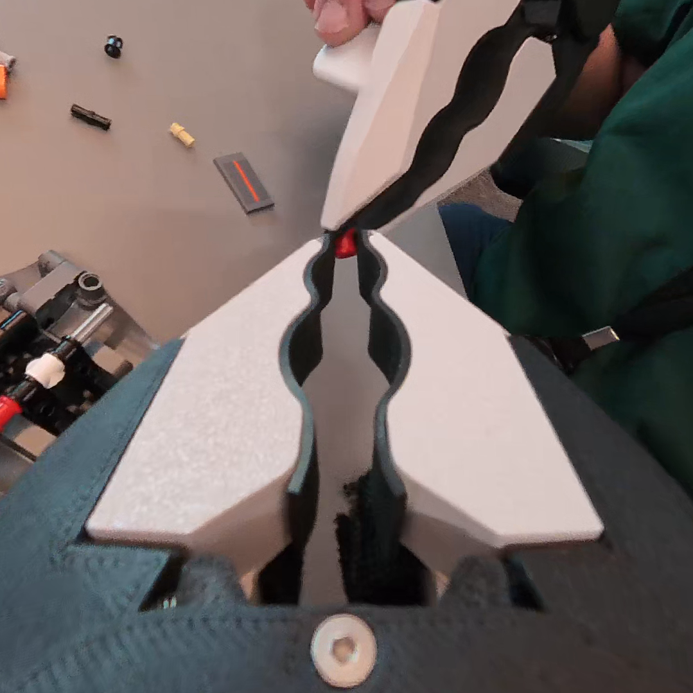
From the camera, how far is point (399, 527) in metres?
0.076

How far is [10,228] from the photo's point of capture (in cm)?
18.9

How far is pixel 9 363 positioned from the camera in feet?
0.542

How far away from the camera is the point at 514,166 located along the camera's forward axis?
1.481ft

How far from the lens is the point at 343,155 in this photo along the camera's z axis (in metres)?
0.139

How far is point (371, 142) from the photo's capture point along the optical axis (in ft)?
0.441

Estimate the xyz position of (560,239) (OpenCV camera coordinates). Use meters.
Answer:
(0.131, -0.068, 0.308)

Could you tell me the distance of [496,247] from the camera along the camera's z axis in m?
0.393

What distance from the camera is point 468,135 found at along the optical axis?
0.499ft

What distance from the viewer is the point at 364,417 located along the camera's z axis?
9.21 inches

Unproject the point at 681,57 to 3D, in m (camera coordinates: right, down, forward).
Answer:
(0.191, -0.166, 0.277)

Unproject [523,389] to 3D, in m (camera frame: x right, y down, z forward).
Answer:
(0.029, 0.006, 0.085)
